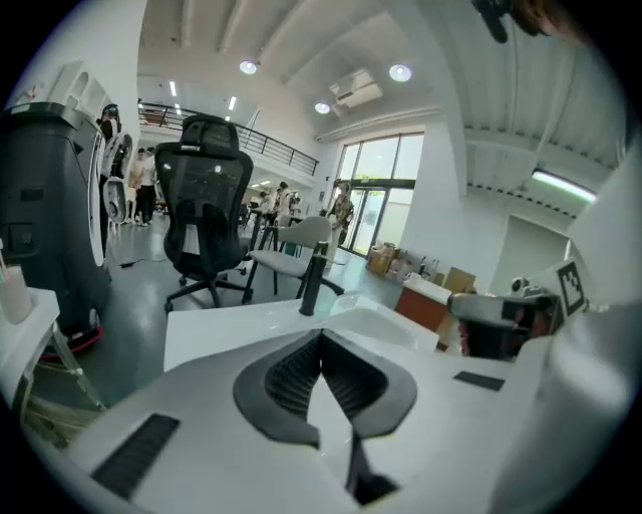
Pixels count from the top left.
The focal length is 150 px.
### is the point at column 304, row 164 further away than 10 m from cam
A: Yes B: No
B

### Work out how far the point at column 354, row 116 is from the camera's viewpoint.
A: 2.2 m B: 7.5 m C: 4.1 m
C

### Which is at less depth: the point at column 429, row 314 or the point at column 268, row 148?
A: the point at column 268, row 148 B: the point at column 429, row 314
B

### So how far away from us is the point at column 388, row 195 in this picture?
A: 10.8 m B: 4.1 m C: 17.4 m D: 6.7 m
B

